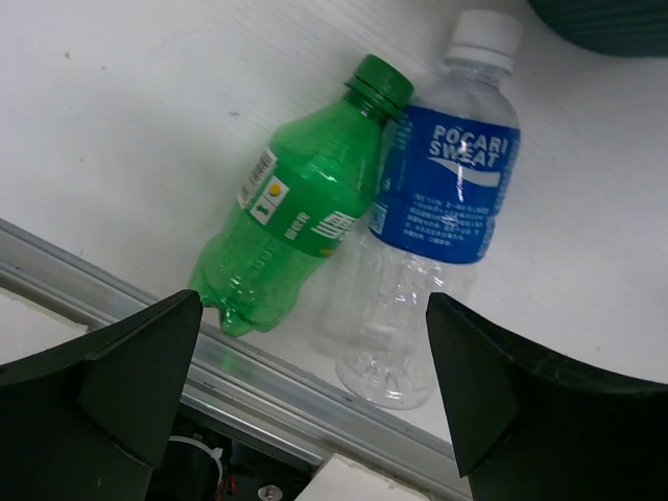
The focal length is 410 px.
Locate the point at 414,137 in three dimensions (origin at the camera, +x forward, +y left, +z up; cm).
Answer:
(19.3, -4.2, 5.5)

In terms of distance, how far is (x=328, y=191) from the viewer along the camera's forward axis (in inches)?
7.61

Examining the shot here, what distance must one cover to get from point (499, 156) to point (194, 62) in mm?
168

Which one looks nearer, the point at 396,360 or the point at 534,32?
the point at 534,32

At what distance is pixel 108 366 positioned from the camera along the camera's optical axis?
0.288 ft

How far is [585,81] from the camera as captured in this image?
0.750 feet

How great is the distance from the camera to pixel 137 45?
221 millimetres

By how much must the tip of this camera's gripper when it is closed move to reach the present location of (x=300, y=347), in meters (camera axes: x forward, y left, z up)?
(0.144, 0.013, -0.049)

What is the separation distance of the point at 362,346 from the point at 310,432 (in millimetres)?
91

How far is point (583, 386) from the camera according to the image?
0.063 metres

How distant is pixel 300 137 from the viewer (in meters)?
0.197

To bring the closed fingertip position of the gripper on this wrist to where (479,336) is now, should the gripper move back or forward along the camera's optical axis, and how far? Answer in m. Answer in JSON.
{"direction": "back", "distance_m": 0.050}

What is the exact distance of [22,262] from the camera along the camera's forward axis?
0.900ft

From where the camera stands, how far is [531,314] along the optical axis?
0.931 ft

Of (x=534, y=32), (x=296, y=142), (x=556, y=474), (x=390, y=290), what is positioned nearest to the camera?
(x=556, y=474)

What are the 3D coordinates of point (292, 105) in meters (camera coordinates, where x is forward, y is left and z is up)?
(0.233, 0.019, 0.085)

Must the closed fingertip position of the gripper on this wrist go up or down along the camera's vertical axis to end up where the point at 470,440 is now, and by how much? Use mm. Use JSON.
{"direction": "down", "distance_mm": 32}

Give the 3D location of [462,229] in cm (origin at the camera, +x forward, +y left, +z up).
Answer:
(19.6, -6.6, 1.2)

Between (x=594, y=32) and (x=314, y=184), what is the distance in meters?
0.151

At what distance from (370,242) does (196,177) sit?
4.50 inches

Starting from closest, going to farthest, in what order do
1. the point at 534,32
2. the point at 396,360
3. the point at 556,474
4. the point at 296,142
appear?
1. the point at 556,474
2. the point at 296,142
3. the point at 534,32
4. the point at 396,360

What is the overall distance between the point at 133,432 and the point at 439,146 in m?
0.161

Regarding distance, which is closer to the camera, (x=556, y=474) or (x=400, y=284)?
(x=556, y=474)

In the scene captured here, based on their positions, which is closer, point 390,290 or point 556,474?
point 556,474

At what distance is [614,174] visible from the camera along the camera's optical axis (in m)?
0.248

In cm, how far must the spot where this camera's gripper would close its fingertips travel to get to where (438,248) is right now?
8.2

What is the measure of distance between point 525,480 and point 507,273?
21.3cm
